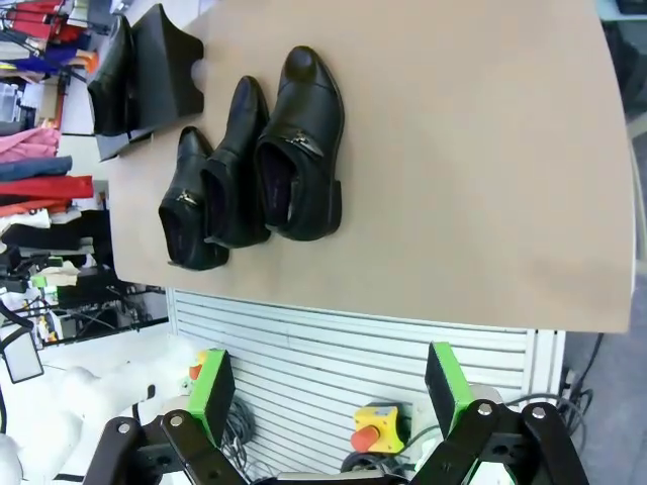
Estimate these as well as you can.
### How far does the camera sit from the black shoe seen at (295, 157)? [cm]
41.5

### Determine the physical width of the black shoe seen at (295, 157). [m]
0.101

